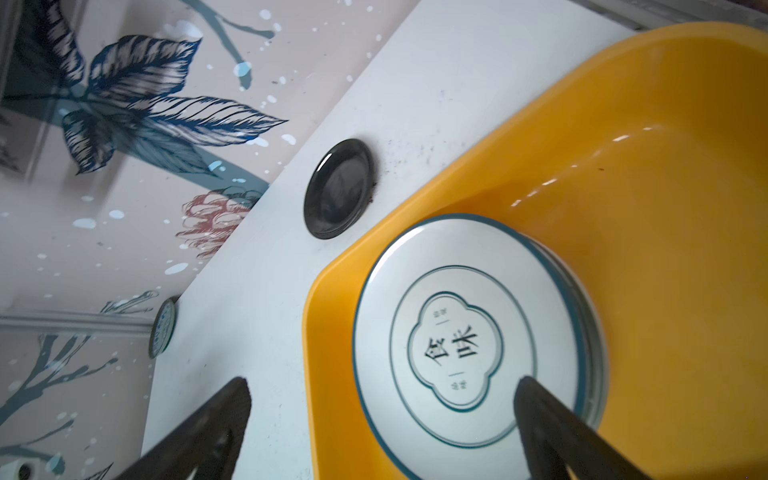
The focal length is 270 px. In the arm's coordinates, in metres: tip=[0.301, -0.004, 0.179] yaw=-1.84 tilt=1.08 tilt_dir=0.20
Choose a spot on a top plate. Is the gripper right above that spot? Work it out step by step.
Top plate: at (465, 321)
Spot straight below the gripper: (497, 379)
Offset right in the picture ≈ -0.017 m
Offset up in the picture ≈ 0.037 m
Picture right, in the arm's axes = (cos(yaw), sin(yaw)) = (cos(-1.84), sin(-1.84)) = (-0.266, -0.964)
Picture up, in the arm's axes = (-sin(yaw), cos(yaw)) = (0.964, -0.266)
Move = offset right · picture right + offset up · picture up = -0.017 · (-0.266, -0.964) + 0.037 · (0.964, -0.266) = (0.040, 0.007) m
New position = tip + move = (0.301, -0.004) + (0.040, 0.007) = (0.341, 0.003) m
Length of the move = √(0.040² + 0.007²) = 0.041 m
Lined up (within 0.02 m)? 0.041 ≥ 0.02, so no
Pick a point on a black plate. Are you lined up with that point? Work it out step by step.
Black plate: at (337, 197)
Spot straight below the gripper: (497, 379)
Offset right in the picture ≈ -0.211 m
Offset up in the picture ≈ 0.234 m
Picture right, in the arm's axes = (cos(yaw), sin(yaw)) = (cos(-1.84), sin(-1.84)) = (-0.266, -0.964)
Picture up, in the arm's axes = (-sin(yaw), cos(yaw)) = (0.964, -0.266)
Move = offset right · picture right + offset up · picture up = -0.211 · (-0.266, -0.964) + 0.234 · (0.964, -0.266) = (0.282, 0.141) m
New position = tip + move = (0.301, -0.004) + (0.282, 0.141) = (0.583, 0.137) m
Length of the move = √(0.282² + 0.141²) = 0.315 m
Lined up (within 0.02 m)? 0.315 ≥ 0.02, so no
